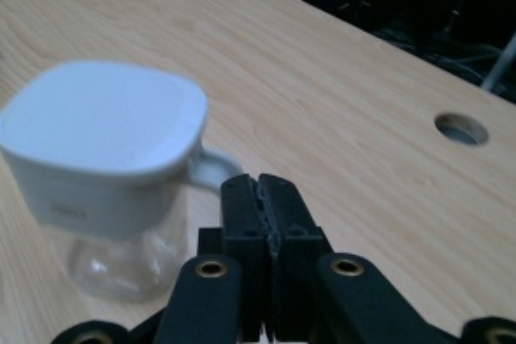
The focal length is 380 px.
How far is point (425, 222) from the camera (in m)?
0.283
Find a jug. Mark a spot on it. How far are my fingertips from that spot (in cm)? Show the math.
Where the fingertips would meet: at (252, 201), depth ≈ 11.2 cm
Jug: at (106, 171), depth ≈ 14.9 cm
Ahead = object depth - fingertip depth = 14.9 - 11.2 = 3.7 cm
Right of the fingertips ≈ -5.4 cm
Down from the fingertips ≈ -0.9 cm
Distance = √(ahead² + right² + down²) = √(3.7² + (-5.4)² + (-0.9)²) = 6.6 cm
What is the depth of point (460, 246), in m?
0.270
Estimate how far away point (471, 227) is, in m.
0.282
